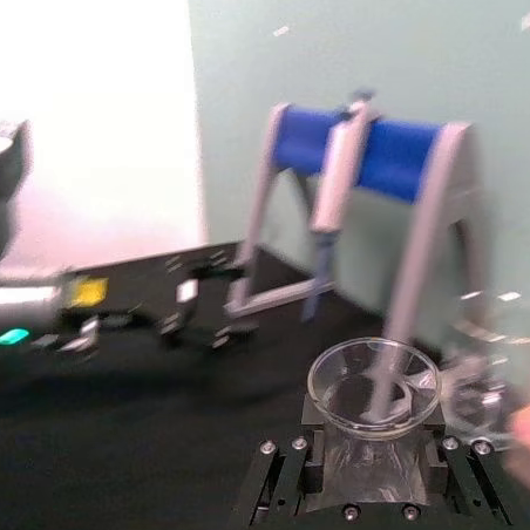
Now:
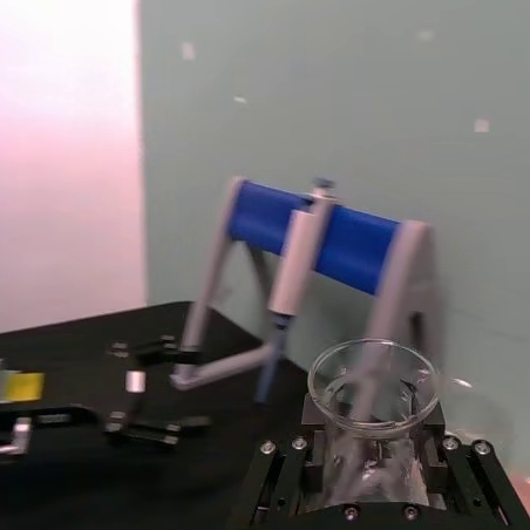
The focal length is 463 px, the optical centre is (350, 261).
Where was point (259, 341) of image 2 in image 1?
[306, 276]
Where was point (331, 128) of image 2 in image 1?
[373, 45]
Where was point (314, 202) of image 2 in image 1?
[353, 114]
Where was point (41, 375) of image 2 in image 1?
[105, 280]
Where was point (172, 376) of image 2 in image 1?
[225, 305]
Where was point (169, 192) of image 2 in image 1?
[221, 134]
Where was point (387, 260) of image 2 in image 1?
[427, 167]
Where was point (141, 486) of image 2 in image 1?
[197, 391]
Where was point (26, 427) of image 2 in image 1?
[93, 324]
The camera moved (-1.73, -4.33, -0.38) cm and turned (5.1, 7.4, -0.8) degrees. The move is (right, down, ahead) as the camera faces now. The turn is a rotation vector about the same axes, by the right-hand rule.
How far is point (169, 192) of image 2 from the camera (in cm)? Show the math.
Same point in image 1: (221, 134)
Lens distortion: small
Without the rotation = (221, 134) rotated by (-5.1, -7.4, 0.8) degrees = (159, 170)
Parallax in y = 170 - 192 = -22 px
Pixels from centre = 170 - 261 = -91 px
Depth = (focal length * move down - pixels from centre * move ahead) / parallax = (463 * (-4.33) - (-91) * (-0.38)) / (-22) = (-2004.79 - 34.58) / (-22) = -2039.37 / (-22) = 92.7 cm
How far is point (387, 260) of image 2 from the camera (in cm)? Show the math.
Same point in image 1: (427, 167)
Lens distortion: small
Without the rotation = (427, 167) rotated by (-5.1, -7.4, 0.8) degrees = (367, 211)
Parallax in y = 211 - 260 = -49 px
Pixels from centre = 211 - 261 = -50 px
Depth = (focal length * move down - pixels from centre * move ahead) / parallax = (463 * (-4.33) - (-50) * (-0.38)) / (-49) = (-2004.79 - 19) / (-49) = -2023.79 / (-49) = 41.3 cm
